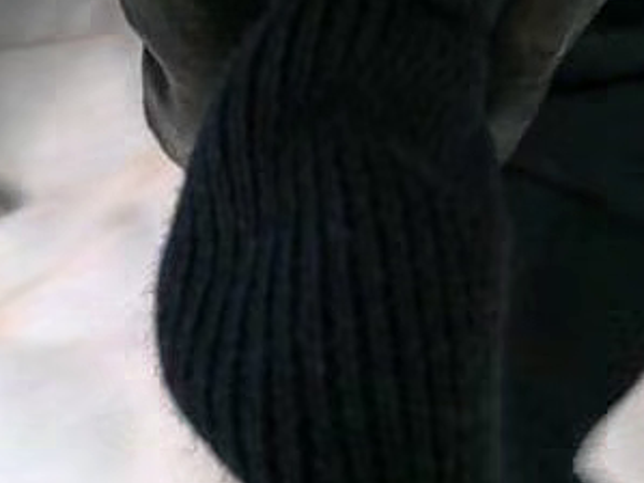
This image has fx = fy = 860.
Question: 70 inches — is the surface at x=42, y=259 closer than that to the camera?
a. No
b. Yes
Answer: b

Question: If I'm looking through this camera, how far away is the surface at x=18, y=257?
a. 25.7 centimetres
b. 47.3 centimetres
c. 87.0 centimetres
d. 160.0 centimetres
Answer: c

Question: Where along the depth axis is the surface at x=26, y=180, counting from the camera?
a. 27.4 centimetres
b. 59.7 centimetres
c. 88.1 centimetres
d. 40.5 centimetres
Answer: c

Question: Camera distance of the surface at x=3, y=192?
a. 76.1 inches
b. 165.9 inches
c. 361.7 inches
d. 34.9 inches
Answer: d

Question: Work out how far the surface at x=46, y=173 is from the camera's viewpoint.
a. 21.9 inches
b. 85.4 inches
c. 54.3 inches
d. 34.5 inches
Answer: d

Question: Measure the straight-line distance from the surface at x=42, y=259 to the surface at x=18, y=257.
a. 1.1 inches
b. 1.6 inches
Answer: a

